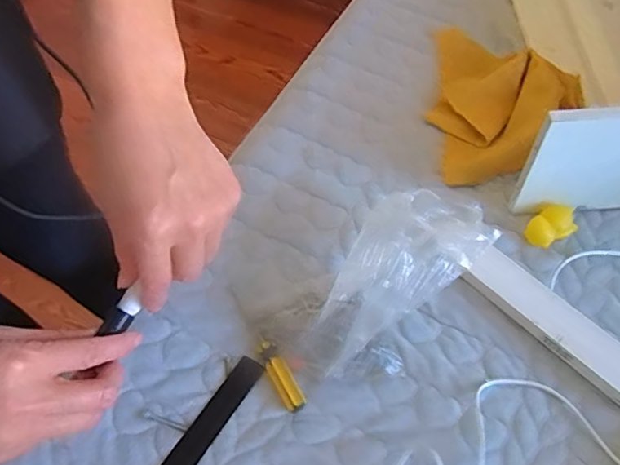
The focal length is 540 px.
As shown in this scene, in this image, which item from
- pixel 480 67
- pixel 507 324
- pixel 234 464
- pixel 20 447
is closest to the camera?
pixel 20 447

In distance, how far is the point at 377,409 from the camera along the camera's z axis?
0.464 m

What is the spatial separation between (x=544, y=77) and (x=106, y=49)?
1.528 ft

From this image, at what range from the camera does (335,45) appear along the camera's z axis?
27.72 inches

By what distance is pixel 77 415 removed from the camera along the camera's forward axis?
1.039 ft

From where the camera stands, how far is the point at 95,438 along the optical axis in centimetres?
45.6

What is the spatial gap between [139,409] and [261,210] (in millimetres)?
225

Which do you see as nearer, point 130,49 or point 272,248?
point 130,49

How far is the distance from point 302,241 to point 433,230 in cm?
16.0

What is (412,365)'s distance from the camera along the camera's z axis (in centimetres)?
48.2

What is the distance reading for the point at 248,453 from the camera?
44.4 centimetres

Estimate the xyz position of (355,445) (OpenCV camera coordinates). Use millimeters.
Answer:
(39, 181, 444)

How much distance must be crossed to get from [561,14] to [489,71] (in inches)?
8.16

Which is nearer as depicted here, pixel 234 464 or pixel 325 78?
pixel 234 464

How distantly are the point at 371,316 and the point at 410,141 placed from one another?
24.4 cm

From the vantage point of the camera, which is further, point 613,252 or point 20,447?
point 613,252

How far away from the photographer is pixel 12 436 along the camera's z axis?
0.961 feet

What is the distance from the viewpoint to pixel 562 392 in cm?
45.7

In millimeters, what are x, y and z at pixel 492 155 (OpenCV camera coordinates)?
(204, -86, 589)

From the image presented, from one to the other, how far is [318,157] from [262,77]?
76.6 centimetres

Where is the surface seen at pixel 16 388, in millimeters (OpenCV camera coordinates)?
(-152, 82, 292)

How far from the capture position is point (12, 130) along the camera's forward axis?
1.562 ft

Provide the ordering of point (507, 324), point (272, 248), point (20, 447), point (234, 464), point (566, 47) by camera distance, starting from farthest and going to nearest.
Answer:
1. point (566, 47)
2. point (272, 248)
3. point (507, 324)
4. point (234, 464)
5. point (20, 447)
